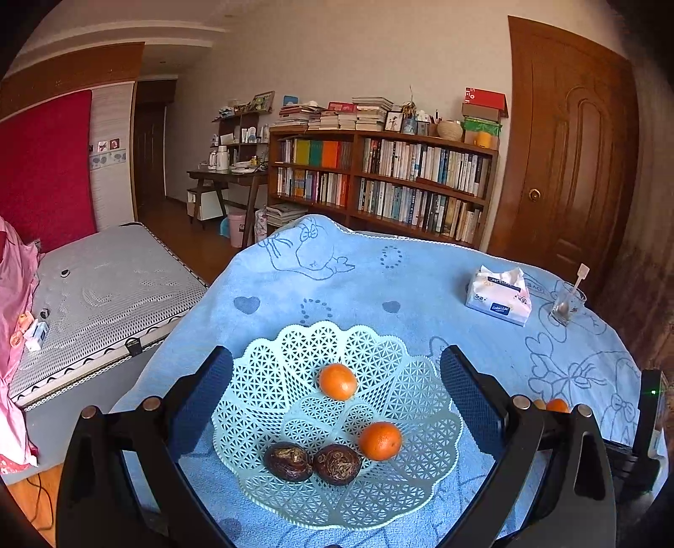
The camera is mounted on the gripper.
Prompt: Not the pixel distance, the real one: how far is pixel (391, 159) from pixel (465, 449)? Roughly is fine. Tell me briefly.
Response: Straight line: 148 cm.

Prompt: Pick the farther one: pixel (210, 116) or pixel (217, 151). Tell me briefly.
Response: Probably pixel (210, 116).

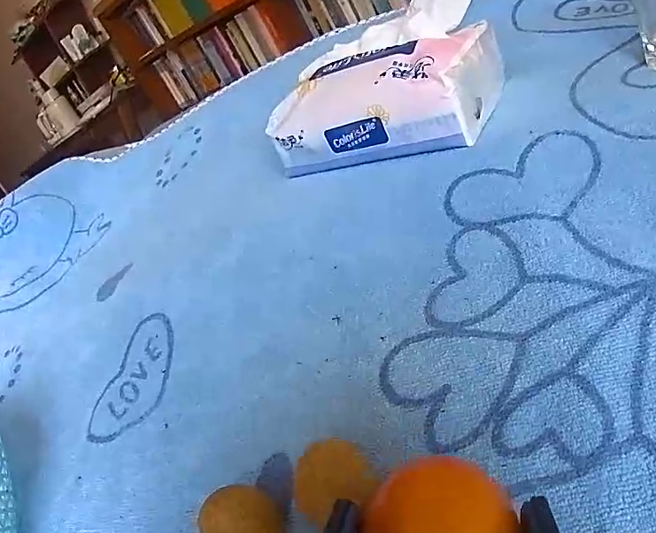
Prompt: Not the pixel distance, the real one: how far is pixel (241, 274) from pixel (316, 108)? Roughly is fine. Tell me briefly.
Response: Straight line: 10 cm.

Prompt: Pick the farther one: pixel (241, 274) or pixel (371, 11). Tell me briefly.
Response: Probably pixel (371, 11).

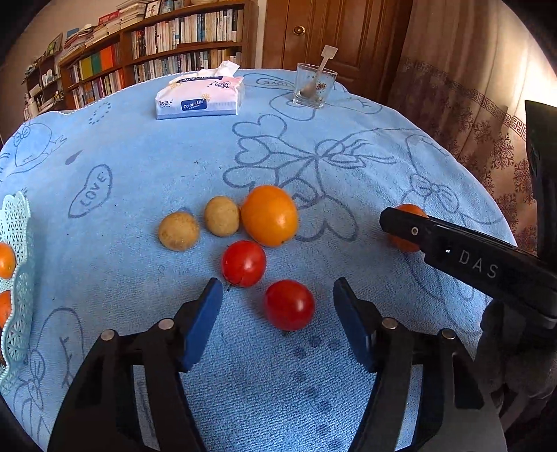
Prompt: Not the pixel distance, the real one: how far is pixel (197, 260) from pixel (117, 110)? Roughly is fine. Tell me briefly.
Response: Straight line: 39 cm.

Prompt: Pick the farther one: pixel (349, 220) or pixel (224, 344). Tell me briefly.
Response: Probably pixel (349, 220).

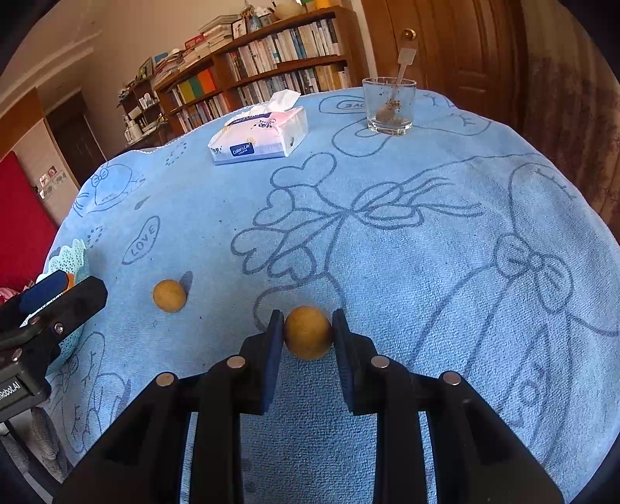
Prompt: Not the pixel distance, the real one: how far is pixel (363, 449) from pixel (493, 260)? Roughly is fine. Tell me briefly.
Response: Straight line: 14 cm.

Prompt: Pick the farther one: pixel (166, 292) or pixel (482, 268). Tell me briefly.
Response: Probably pixel (166, 292).

